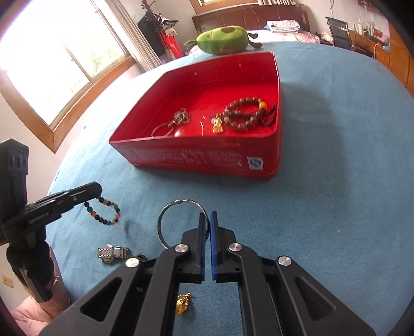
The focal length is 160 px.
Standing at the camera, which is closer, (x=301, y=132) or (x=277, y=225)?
(x=277, y=225)

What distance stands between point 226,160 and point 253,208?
2.26 inches

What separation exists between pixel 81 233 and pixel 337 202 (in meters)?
0.42

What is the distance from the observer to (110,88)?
1309 millimetres

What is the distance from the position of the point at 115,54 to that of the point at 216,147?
222.9 centimetres

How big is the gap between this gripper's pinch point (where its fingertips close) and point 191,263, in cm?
6.0

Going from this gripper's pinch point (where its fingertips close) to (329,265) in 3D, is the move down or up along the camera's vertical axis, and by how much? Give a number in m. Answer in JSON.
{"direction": "down", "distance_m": 0.049}

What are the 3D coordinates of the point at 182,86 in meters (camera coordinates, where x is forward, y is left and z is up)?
(0.335, 0.059, 0.216)

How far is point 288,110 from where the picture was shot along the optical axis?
0.21 m

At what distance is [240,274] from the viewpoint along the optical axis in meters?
0.07

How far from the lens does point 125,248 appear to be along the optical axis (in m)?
0.19

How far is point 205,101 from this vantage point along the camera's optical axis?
0.29 metres

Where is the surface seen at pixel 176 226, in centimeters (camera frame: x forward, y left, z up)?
(18.1, 3.6, -5.9)

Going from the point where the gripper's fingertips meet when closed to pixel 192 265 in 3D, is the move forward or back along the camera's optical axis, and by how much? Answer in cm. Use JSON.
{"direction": "back", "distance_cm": 6.0}

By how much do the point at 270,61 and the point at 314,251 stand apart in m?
0.30

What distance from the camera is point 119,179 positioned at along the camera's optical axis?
0.873 ft

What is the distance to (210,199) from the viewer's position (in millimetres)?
183

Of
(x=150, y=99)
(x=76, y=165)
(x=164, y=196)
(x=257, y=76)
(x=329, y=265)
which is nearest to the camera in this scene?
(x=329, y=265)

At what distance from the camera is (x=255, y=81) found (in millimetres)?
271

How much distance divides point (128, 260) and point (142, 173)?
20.3 cm

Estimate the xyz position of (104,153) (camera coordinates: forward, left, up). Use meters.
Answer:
(0.348, 0.267, 0.060)

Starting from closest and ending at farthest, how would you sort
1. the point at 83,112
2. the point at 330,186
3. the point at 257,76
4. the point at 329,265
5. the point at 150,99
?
the point at 329,265
the point at 330,186
the point at 257,76
the point at 150,99
the point at 83,112

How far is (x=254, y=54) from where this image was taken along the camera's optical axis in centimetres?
22.0

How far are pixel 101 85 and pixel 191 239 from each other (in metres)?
1.86

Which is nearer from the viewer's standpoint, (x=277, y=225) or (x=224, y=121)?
(x=277, y=225)

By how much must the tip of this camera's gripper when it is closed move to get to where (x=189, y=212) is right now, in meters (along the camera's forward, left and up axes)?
(0.055, 0.021, -0.006)

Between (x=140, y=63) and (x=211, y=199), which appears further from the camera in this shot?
(x=140, y=63)
